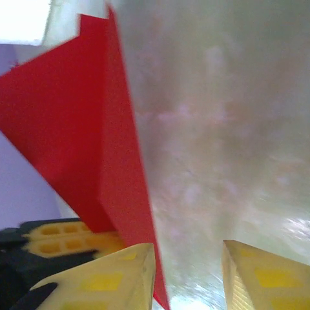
Does the direction the gripper faces take it within 3.9 cm of the red paper at (x=59, y=129)? (Y/N) -> N
From the fingertips, how far forward (along the gripper axis) is the red paper at (x=59, y=129) (cm)? -> 5.6 cm or so.
